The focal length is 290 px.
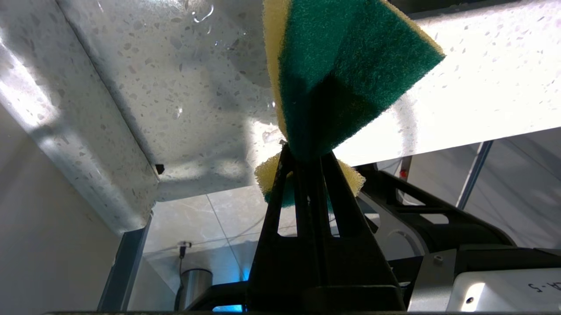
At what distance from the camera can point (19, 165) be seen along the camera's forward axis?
11.2 centimetres

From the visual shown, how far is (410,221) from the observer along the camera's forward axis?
458 millimetres

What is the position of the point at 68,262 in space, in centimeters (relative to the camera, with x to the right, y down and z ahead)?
(-9.5, 4.5, 12.6)

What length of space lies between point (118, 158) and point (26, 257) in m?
0.06

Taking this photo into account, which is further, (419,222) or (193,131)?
(419,222)

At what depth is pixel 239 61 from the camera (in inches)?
6.10

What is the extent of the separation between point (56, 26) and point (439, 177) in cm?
110.6

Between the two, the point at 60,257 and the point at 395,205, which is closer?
the point at 60,257

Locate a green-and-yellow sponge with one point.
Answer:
(342,65)

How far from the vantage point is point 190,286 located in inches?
60.12

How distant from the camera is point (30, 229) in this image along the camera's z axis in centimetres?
11.1

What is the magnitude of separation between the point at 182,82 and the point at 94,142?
0.05m

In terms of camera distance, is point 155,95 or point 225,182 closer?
point 155,95

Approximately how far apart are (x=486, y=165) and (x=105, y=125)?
0.90 metres

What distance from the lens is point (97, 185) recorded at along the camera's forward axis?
5.57 inches

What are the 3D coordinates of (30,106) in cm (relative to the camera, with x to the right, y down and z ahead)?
(-10.0, -2.2, 11.2)

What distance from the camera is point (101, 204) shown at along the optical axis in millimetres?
149

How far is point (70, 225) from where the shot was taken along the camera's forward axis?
0.430ft
